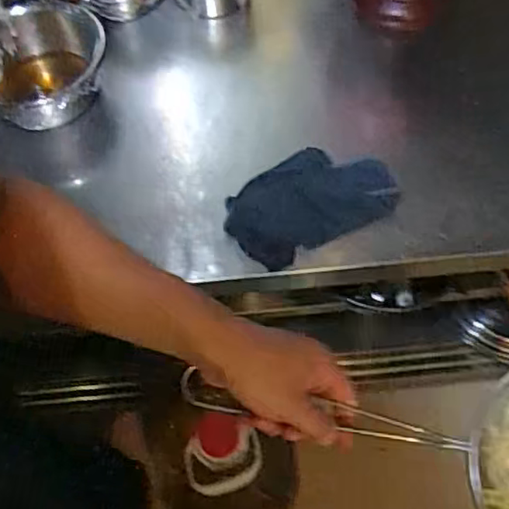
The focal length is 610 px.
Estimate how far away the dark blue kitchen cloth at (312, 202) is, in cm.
77.8
